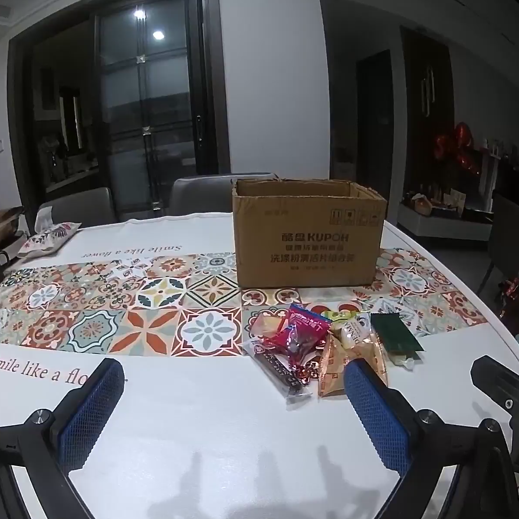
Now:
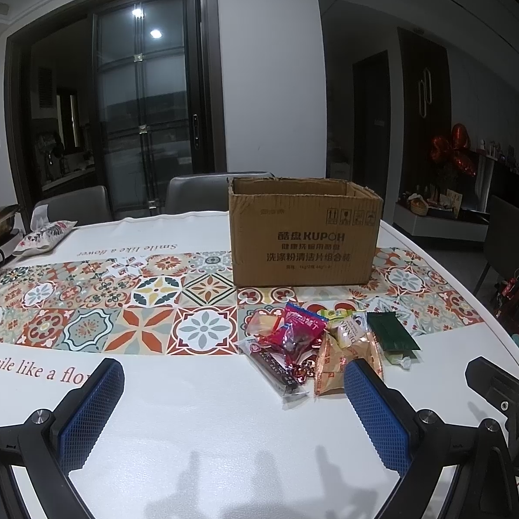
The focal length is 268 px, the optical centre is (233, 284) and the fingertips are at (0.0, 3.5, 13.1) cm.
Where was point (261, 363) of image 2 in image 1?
[265, 364]
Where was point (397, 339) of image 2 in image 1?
[401, 340]
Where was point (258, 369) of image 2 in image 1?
[262, 371]
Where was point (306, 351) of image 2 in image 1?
[310, 352]
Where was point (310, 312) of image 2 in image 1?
[313, 314]
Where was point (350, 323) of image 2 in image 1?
[354, 325]
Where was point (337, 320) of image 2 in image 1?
[341, 321]
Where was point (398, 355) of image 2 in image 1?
[401, 356]
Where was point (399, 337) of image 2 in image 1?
[403, 338]
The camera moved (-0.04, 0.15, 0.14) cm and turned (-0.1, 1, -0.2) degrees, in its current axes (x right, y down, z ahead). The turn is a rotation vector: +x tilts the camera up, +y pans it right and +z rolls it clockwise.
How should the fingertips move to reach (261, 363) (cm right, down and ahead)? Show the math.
Match in image 1: (265, 364)
Lens distortion: small
Without the rotation = (265, 364) rotated by (0.1, -1, 0.2) degrees = (260, 363)
Shift in x = 260 − 261 = -1 px, too small to triangulate
Estimated depth ≈ 28.4 cm
Right of the camera ≈ 3.0 cm
Down from the camera ≈ 8.6 cm
Offset = (right, down, depth) − fingertips = (3.0, 8.6, 28.4) − (0.0, 3.5, 13.1) = (3.0, 5.1, 15.3) cm
Between the fingers? no
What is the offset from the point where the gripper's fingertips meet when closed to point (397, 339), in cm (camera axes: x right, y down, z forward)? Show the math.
Match in image 1: (401, 340)
Lens distortion: too large to triangulate
Estimated depth ≈ 28.5 cm
Right of the camera ≈ 20.6 cm
Down from the camera ≈ 6.9 cm
Offset = (right, down, depth) − fingertips = (20.6, 6.9, 28.5) − (0.0, 3.5, 13.1) = (20.6, 3.4, 15.4) cm
Between the fingers? no
